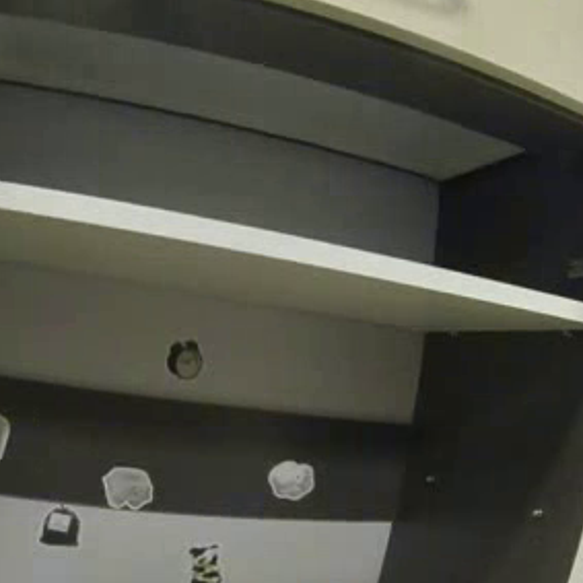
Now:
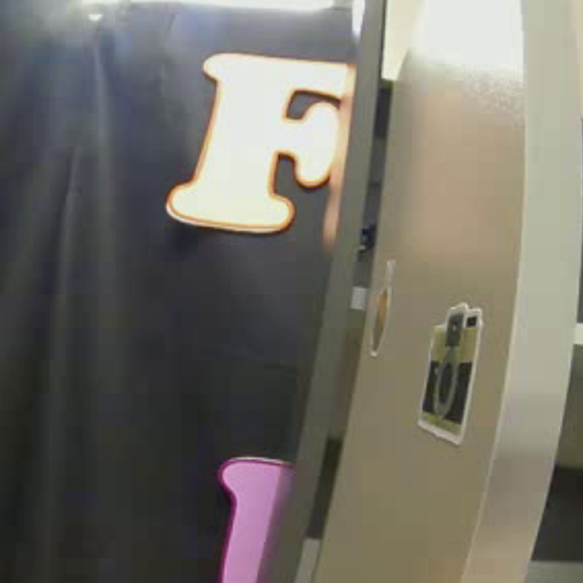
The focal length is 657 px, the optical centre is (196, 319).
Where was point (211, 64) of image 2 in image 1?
out of view
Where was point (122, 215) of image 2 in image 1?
out of view
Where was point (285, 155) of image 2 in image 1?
out of view
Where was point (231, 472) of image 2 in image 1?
out of view
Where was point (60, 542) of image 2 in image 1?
out of view
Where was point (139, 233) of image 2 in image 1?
out of view
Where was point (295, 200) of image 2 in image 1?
out of view
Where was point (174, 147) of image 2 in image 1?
out of view
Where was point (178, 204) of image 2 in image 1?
out of view
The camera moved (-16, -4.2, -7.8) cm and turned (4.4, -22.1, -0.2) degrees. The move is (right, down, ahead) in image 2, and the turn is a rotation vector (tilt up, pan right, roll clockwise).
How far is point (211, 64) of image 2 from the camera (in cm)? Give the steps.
Same point in image 1: out of view, so can't triangulate
Depth ~ 106.7 cm
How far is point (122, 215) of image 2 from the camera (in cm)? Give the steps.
Same point in image 1: out of view, so can't triangulate
Depth ~ 103.9 cm
